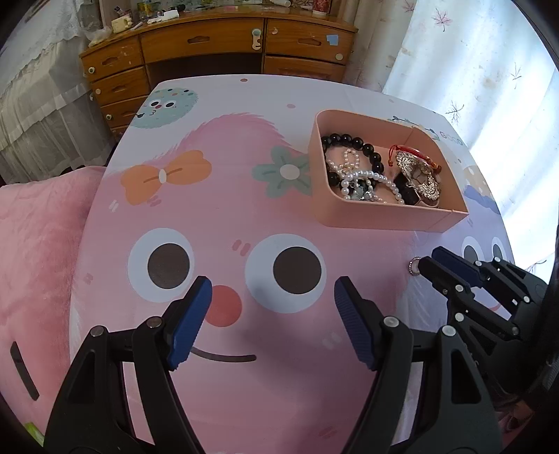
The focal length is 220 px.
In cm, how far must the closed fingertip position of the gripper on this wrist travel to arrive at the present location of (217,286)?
6.1

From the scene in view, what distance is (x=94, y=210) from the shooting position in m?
0.184

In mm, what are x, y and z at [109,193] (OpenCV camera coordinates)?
(-193, -30, 196)

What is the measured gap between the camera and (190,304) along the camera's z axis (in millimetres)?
87

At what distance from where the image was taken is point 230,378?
131 millimetres

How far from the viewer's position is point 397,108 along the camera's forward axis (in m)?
0.333

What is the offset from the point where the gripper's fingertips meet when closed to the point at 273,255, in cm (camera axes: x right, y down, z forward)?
(0.0, -0.3, 5.1)

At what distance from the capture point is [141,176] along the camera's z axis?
0.209m

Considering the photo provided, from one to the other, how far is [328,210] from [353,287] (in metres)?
0.088

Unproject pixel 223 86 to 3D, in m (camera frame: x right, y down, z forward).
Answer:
(-0.085, -0.223, 0.305)

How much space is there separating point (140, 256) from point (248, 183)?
5.06 inches

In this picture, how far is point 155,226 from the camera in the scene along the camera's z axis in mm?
184

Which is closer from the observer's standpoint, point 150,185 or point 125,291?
point 125,291

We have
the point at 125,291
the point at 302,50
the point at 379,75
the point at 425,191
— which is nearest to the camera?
the point at 125,291

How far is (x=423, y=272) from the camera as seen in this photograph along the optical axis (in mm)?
148

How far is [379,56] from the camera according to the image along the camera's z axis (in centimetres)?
47.4

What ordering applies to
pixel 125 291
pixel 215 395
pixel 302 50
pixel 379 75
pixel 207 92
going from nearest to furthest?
pixel 215 395, pixel 125 291, pixel 207 92, pixel 379 75, pixel 302 50

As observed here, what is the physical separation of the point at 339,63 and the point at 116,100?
1.024m

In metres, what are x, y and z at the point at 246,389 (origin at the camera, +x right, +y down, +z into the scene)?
(-0.021, 0.133, 0.127)

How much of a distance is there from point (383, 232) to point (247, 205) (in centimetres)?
14.1

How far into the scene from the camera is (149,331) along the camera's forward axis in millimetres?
65

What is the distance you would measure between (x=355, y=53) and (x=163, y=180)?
86.3cm

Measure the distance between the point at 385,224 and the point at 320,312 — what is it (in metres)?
0.105

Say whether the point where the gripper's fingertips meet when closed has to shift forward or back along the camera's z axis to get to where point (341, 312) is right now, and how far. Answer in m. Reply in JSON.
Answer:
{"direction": "back", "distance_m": 0.028}

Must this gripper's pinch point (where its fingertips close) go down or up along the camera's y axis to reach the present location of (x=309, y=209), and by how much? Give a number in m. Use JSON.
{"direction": "up", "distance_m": 0.044}

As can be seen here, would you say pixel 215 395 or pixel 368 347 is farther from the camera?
pixel 215 395

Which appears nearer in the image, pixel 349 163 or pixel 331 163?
pixel 331 163
